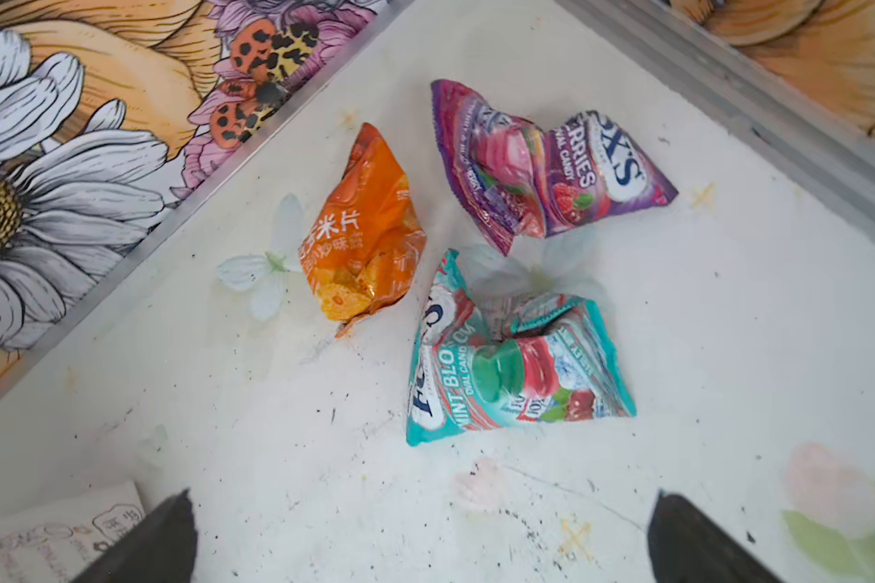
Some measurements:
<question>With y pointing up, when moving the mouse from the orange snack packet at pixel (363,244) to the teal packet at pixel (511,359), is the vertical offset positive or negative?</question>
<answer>negative</answer>
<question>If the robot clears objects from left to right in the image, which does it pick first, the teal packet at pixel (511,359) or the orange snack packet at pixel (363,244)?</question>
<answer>the orange snack packet</answer>
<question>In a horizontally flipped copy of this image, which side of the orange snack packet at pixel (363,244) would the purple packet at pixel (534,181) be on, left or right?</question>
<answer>left</answer>
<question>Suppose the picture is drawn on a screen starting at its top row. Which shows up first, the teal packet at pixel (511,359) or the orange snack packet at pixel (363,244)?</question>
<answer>the orange snack packet</answer>
